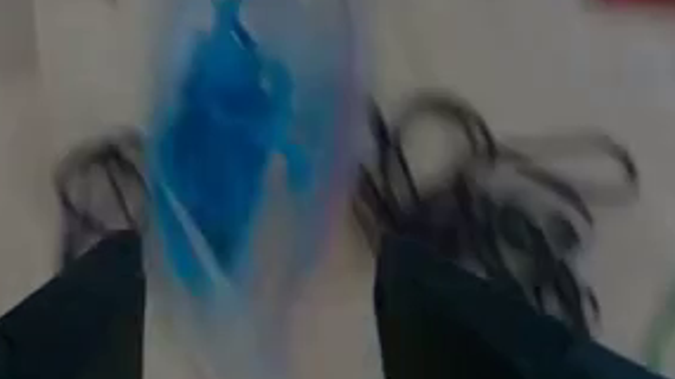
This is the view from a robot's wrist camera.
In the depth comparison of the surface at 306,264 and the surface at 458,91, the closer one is the surface at 306,264.
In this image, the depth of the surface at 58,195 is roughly 31 cm.
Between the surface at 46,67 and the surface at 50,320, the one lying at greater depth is the surface at 46,67.
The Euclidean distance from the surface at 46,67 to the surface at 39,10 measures 3 cm.
